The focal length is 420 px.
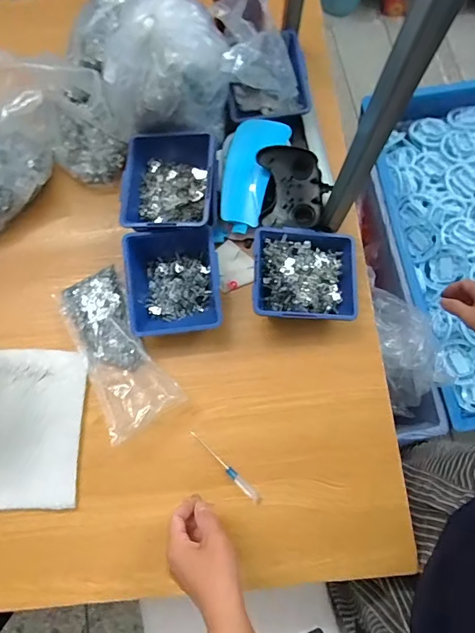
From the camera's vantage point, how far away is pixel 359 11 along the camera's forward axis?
140.6 centimetres

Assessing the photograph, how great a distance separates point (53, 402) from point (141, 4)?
0.50 metres

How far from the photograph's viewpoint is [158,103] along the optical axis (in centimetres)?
52.8

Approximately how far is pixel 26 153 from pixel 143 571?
0.59 m

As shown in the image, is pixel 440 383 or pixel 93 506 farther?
pixel 440 383

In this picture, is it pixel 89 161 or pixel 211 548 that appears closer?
pixel 211 548

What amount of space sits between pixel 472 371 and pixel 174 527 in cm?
74.0

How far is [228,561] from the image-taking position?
402mm

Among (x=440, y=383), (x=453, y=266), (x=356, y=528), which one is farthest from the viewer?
(x=453, y=266)

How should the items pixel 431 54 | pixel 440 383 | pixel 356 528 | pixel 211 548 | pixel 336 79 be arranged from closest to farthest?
1. pixel 431 54
2. pixel 211 548
3. pixel 356 528
4. pixel 440 383
5. pixel 336 79

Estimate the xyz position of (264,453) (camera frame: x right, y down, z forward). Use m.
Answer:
(0.035, 0.178, 0.544)

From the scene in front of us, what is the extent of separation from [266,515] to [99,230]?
1.517ft

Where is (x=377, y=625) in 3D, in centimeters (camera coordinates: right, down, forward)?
(18.3, 40.6, 54.6)

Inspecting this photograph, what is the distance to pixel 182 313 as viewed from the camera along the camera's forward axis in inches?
23.05

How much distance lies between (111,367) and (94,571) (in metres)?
0.25

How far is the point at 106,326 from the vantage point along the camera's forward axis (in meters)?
0.55

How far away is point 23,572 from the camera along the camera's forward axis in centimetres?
51.4

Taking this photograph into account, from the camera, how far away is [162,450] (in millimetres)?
548

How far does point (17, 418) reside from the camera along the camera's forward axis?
1.835 ft

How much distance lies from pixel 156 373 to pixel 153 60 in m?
0.39

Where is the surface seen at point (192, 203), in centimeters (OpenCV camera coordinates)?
(-6.3, -15.8, 58.2)

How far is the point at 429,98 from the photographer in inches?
40.22

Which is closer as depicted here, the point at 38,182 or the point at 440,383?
the point at 38,182
